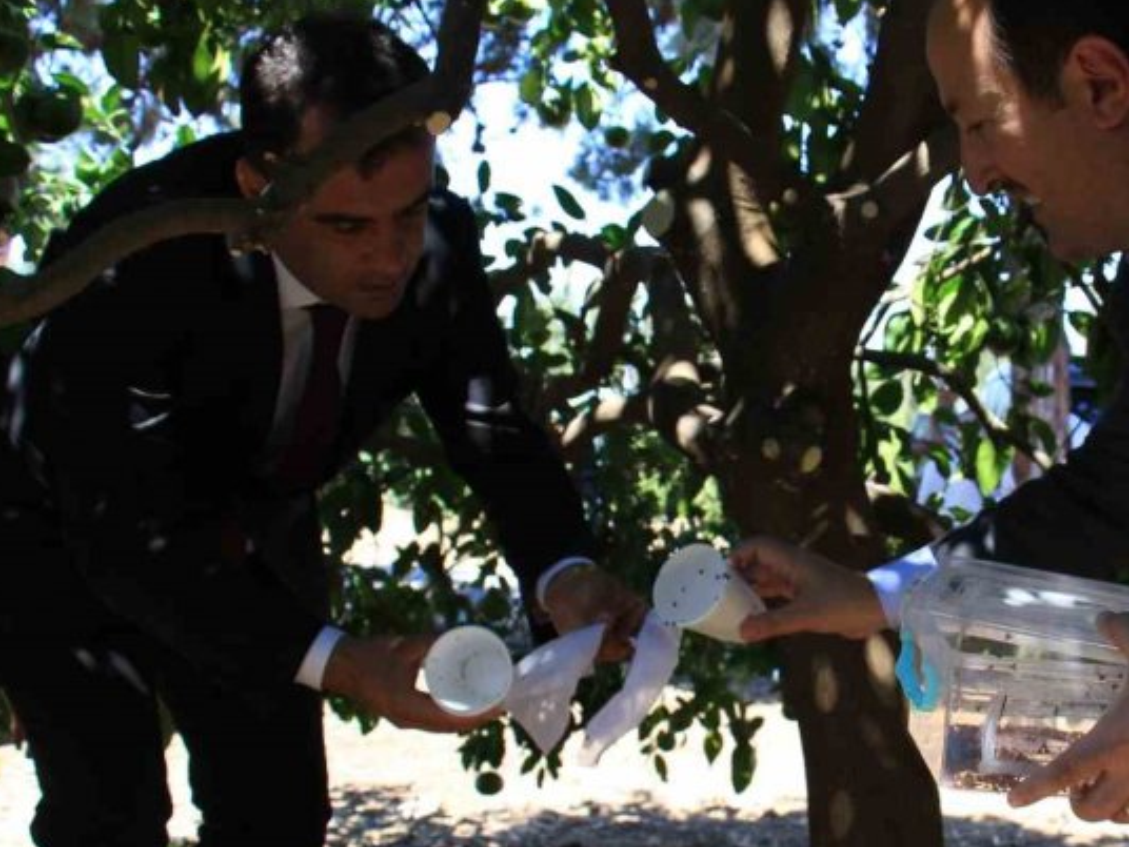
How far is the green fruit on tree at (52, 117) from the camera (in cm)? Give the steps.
Edges: (13, 113), (83, 113)
Physical span: about 11.5 cm
Span in the image = 83 - 13 = 70 px
Focal length: about 2130 px
Depth = focal length * physical span / span in the image = 2130 * 11.5 / 70 = 349.9 cm
